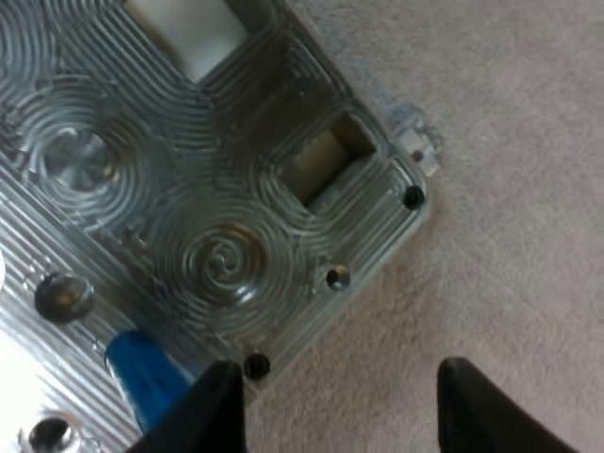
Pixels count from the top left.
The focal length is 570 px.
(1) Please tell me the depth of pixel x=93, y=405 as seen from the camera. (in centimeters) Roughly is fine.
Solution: Estimated at 20 centimeters.
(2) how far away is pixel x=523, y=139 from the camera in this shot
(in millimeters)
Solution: I'd estimate 332 millimeters.
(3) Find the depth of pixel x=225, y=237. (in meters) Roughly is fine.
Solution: Close to 0.21 meters.
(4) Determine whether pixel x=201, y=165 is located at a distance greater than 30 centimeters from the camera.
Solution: No.
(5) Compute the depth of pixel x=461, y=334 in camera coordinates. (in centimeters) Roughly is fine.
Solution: It's about 32 centimeters away.
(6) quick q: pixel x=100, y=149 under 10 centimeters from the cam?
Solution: No.
